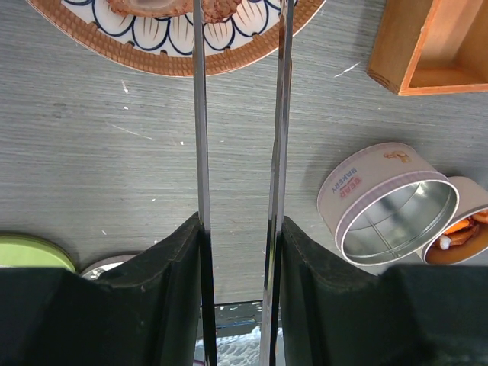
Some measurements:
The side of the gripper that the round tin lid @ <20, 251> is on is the left.
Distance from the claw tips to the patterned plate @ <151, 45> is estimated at 13 centimetres.
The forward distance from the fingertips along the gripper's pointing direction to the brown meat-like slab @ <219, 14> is 11 centimetres.
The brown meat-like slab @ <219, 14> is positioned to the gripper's left.
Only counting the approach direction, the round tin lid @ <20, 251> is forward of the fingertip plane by 5 centimetres.
